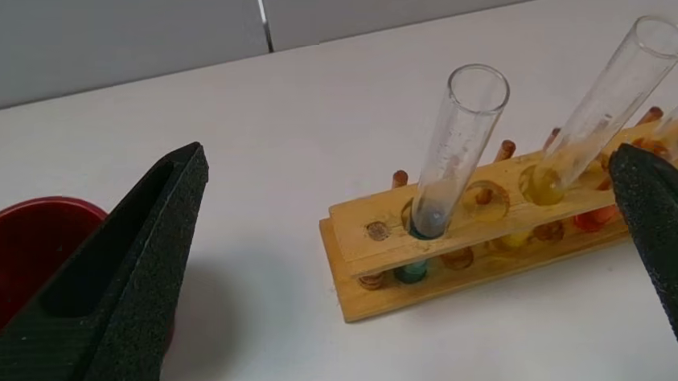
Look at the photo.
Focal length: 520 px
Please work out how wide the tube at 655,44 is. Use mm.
17 millimeters

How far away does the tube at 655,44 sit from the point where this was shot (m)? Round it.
0.17 meters

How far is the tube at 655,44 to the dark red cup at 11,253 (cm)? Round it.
29 centimeters

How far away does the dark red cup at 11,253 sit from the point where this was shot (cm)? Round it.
25 centimeters

